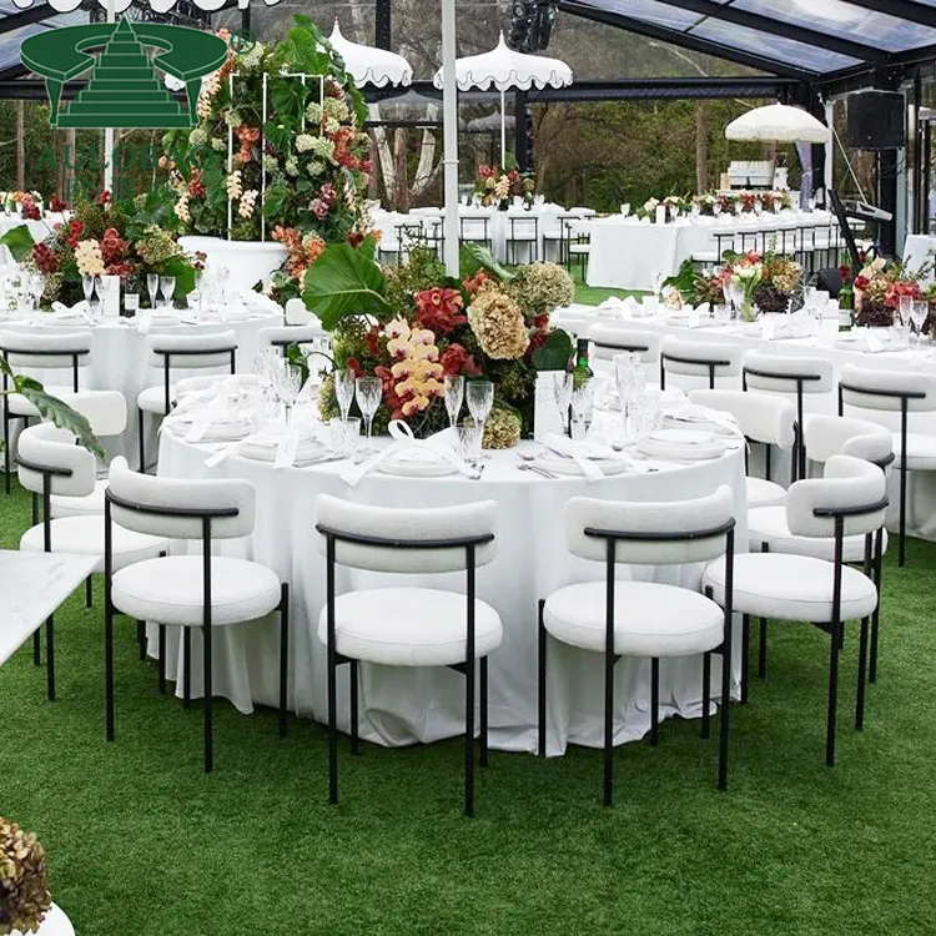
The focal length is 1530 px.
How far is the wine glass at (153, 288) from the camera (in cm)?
800.8
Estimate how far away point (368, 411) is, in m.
4.531
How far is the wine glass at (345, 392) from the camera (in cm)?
458.2
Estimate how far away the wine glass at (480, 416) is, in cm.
439.8
